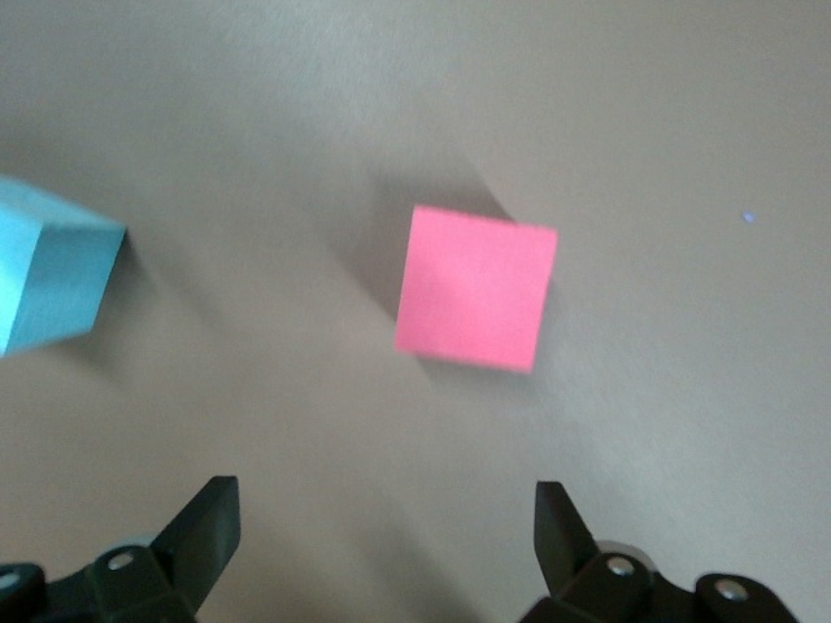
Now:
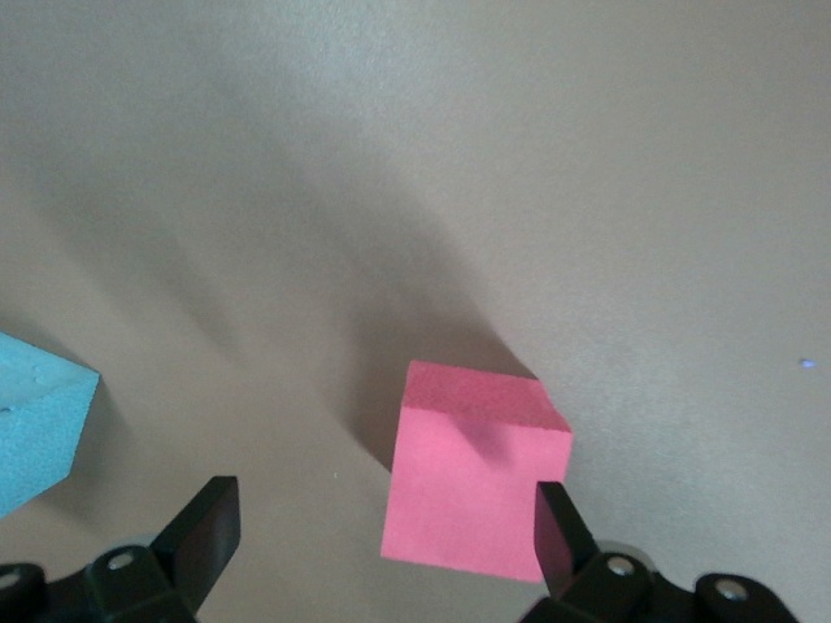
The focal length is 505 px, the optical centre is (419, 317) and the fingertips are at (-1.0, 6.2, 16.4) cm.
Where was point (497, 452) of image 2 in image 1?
[496, 252]
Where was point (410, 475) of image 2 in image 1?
[421, 272]
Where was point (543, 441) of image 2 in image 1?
[534, 242]
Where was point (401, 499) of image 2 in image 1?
[413, 293]
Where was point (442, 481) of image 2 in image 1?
[448, 279]
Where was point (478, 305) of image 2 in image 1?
[470, 159]
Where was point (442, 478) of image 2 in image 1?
[448, 276]
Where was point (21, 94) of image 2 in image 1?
out of view
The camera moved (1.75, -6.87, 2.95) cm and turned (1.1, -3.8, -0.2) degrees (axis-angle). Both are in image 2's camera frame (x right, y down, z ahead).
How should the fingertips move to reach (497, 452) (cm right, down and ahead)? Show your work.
Match in image 1: (496, 252)
Lens distortion: small
Corrected for the turn = (496, 252) rotated by (-1.1, 3.8, 0.2) degrees = (531, 261)
Parallax in y = 261 - 452 = -191 px
Pixels from centre = 261 - 317 = -56 px
Depth = (focal length × move down - pixels from centre × move ahead) / parallax = (505 × (-6.87) - (-56) × 2.95) / (-191) = (-3469.35 - (-165.2)) / (-191) = -3304.15 / (-191) = 17.3 cm
Right of the camera = (x - centre x) × depth / focal length = (497 - 419) × 17.3 / 505 = 2.7 cm
Down from the camera = (y - centre y) × depth / focal length = (452 - 317) × 17.3 / 505 = 4.6 cm
Offset = (right, down, depth) - fingertips = (2.7, 4.6, 17.3) - (-1.0, 6.2, 16.4) = (3.7, -1.6, 0.9) cm
Between the fingers? maybe
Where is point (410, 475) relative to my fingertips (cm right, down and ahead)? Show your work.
Match in image 1: (421, 272)
Lens distortion: small
Corrected for the turn = (421, 272) rotated by (-1.1, 3.8, 0.2) degrees = (455, 282)
Parallax in y = 282 - 475 = -193 px
Pixels from centre = 282 - 317 = -35 px
Depth = (focal length × move down - pixels from centre × move ahead) / parallax = (505 × (-6.87) - (-35) × 2.95) / (-193) = (-3469.35 - (-103.25)) / (-193) = -3366.1 / (-193) = 17.4 cm
Right of the camera = (x - centre x) × depth / focal length = (410 - 419) × 17.4 / 505 = -0.3 cm
Down from the camera = (y - centre y) × depth / focal length = (475 - 317) × 17.4 / 505 = 5.4 cm
Offset = (right, down, depth) - fingertips = (-0.3, 5.4, 17.4) - (-1.0, 6.2, 16.4) = (0.7, -0.8, 1.0) cm
Between the fingers? maybe
